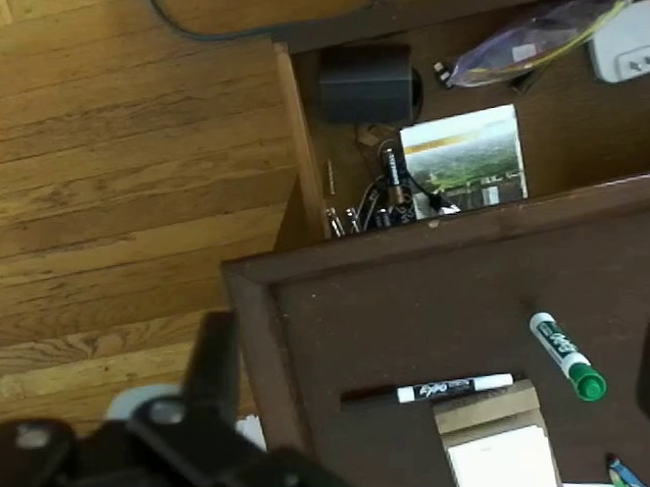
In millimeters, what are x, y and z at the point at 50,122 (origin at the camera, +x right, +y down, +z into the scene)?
(-454, -200, 1223)

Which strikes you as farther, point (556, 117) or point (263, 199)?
point (263, 199)

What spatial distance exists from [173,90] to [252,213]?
23.8 cm

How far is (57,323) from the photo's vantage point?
1.314 meters

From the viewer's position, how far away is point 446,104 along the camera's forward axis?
658 millimetres

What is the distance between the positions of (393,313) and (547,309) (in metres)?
0.118

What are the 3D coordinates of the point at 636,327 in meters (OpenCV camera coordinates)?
(0.239, 0.065, 0.587)

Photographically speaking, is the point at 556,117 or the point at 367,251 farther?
the point at 556,117

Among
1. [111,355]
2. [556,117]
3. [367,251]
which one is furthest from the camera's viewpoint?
[111,355]

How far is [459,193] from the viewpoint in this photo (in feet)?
2.163

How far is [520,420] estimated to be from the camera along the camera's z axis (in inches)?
23.08

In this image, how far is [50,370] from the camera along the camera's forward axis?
4.389 ft

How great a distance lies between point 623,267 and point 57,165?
3.146 feet

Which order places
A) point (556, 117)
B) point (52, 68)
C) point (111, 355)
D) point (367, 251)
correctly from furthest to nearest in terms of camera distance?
point (111, 355) > point (52, 68) > point (556, 117) > point (367, 251)

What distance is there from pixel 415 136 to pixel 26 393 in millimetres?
1011

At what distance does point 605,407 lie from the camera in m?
0.603

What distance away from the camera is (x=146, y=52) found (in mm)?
1191

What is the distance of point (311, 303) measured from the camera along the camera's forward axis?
58.6 cm

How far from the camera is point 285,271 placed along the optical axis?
55.7 centimetres

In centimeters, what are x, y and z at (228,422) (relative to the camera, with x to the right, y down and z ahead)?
(-1.5, 2.8, 11.6)

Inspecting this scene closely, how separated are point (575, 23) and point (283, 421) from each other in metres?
0.400

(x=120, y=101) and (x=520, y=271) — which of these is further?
(x=120, y=101)

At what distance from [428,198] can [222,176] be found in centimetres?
63.5
